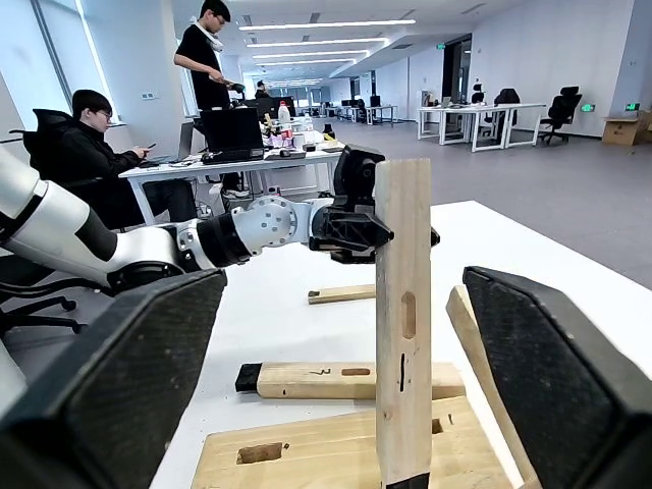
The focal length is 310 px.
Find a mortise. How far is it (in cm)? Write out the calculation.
Location: (409, 303)
Endpoints: (408, 292), (408, 338)
Size in pixels = 338 - 292 = 46 px
Physical size ≈ 3.0 cm
Depth = focal length · physical size / size in pixels = 310 · 3.0 / 46 = 20.2 cm
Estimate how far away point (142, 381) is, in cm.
6.0
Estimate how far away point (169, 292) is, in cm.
7.1
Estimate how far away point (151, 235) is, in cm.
33.0
